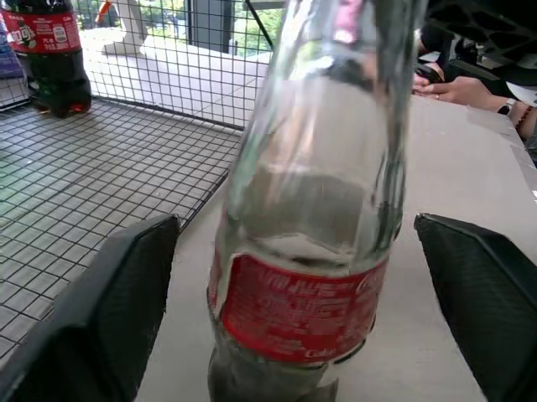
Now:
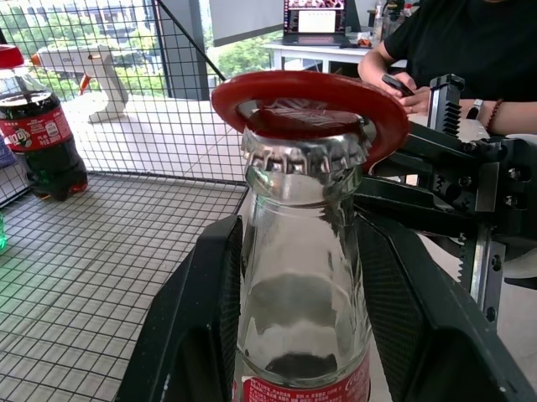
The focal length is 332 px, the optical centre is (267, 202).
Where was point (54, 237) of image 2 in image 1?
[46, 149]
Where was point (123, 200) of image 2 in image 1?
[126, 127]
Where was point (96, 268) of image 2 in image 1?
[85, 183]
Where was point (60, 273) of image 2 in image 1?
[46, 182]
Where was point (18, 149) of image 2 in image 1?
[21, 49]
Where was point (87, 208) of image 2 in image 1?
[86, 129]
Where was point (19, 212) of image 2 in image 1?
[14, 120]
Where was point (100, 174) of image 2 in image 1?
[105, 100]
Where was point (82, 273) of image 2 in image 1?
[70, 186]
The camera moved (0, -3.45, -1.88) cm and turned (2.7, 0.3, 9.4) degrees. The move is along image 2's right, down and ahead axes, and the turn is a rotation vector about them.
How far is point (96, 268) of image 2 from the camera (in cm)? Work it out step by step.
Same point in image 1: (85, 183)
Lens distortion: small
Without the rotation = (85, 183) rotated by (-2.7, -0.3, -9.4) degrees = (83, 229)
Disparity in y = 229 − 268 = -39 px
Pixels from centre = 229 − 202 = 27 px
Depth = (focal length × move down − pixels from centre × move ahead) / disparity = (332 × (-3.45) − 27 × (-1.88)) / (-39) = (-1145.4 − (-50.76)) / (-39) = -1094.64 / (-39) = 28.1 cm
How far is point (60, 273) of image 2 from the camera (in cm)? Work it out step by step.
Same point in image 1: (46, 182)
Lens distortion: small
Without the rotation = (46, 182) rotated by (-2.7, -0.3, -9.4) degrees = (44, 234)
Disparity in y = 234 − 273 = -39 px
Pixels from centre = 234 − 202 = 32 px
Depth = (focal length × move down − pixels from centre × move ahead) / disparity = (332 × (-3.45) − 32 × (-1.88)) / (-39) = (-1145.4 − (-60.16)) / (-39) = -1085.24 / (-39) = 27.8 cm
